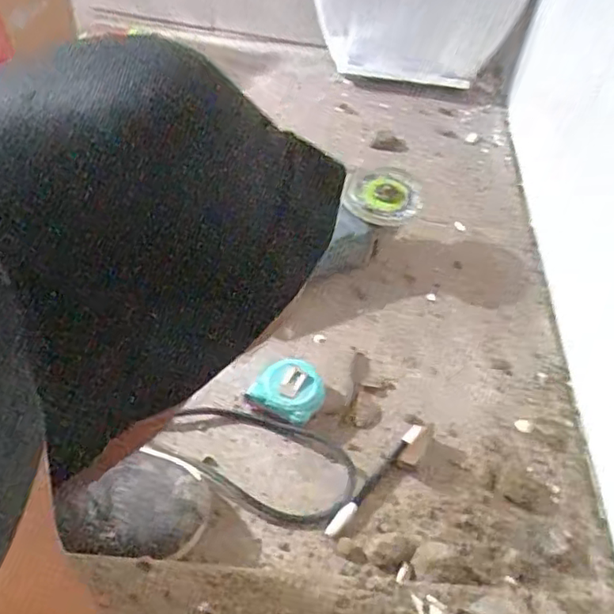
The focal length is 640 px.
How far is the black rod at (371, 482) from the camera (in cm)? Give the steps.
Edges: (427, 427), (334, 537)
True span: about 13.9 cm
Span in pixels = sqrt((427 - 334)^2 + (537 - 427)^2) = 144 px
Depth = focal length * true span / span in pixels = 640 * 13.9 / 144 = 61.8 cm
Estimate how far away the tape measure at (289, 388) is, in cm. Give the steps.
Edges: (258, 374), (321, 407)
True span: about 7.2 cm
Span in pixels = sqrt((321 - 258)^2 + (407 - 374)^2) = 71 px
Depth = focal length * true span / span in pixels = 640 * 7.2 / 71 = 64.9 cm
